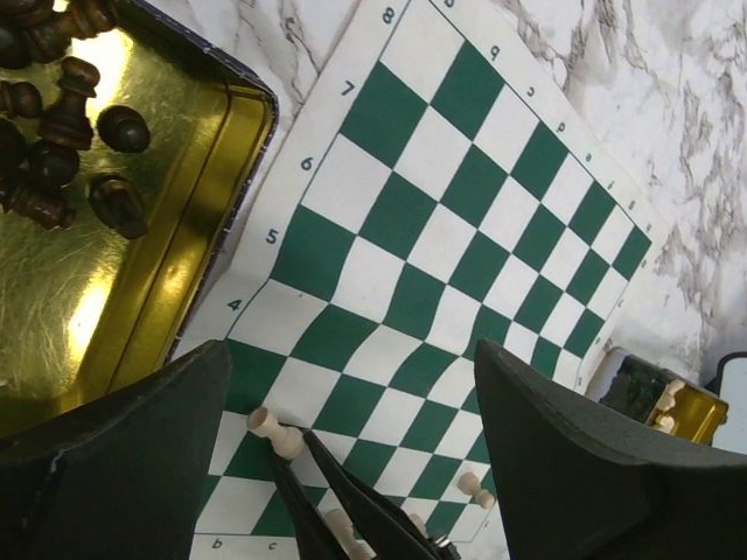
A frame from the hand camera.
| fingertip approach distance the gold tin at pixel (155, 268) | 5.1 centimeters. |
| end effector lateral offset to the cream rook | Left by 4.3 centimeters. |
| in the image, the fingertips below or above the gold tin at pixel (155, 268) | Below. |
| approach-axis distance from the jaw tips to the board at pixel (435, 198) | 13.1 centimeters. |
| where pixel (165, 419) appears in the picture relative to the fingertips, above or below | Below. |
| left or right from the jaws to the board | Right. |
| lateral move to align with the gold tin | Left by 7.8 centimeters. |
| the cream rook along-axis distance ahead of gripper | 2.7 centimeters. |
